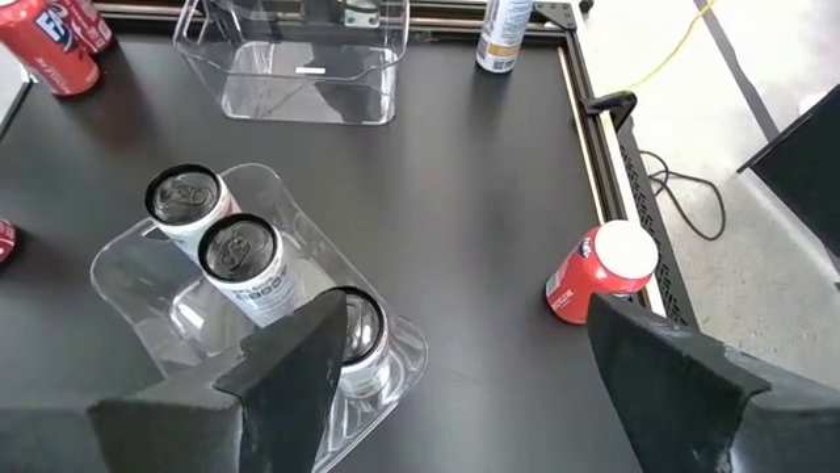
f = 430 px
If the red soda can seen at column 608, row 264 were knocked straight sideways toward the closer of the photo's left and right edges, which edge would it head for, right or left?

right

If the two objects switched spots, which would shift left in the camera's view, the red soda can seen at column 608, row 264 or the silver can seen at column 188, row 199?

the red soda can

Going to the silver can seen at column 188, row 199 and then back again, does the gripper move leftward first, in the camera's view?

yes

